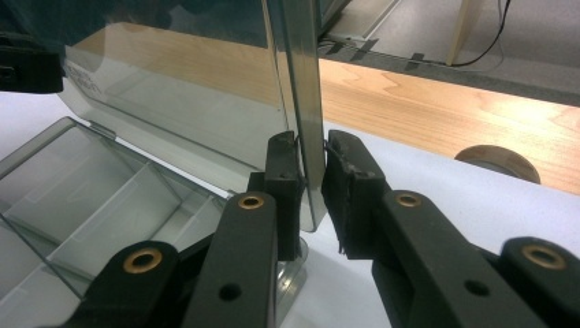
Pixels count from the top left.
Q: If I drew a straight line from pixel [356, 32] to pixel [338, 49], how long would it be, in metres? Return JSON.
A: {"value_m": 0.181}
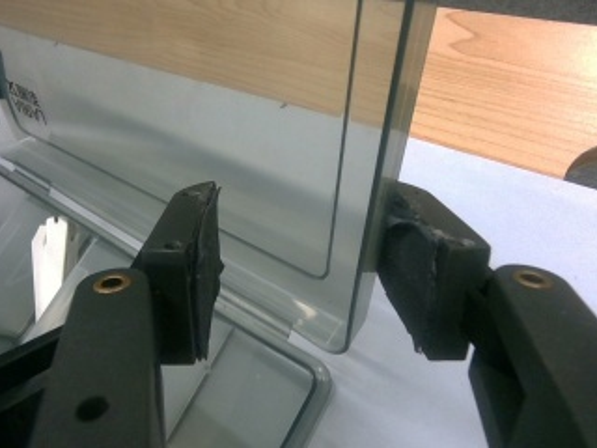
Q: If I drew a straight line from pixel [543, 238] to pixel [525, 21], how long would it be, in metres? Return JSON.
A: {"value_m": 0.132}
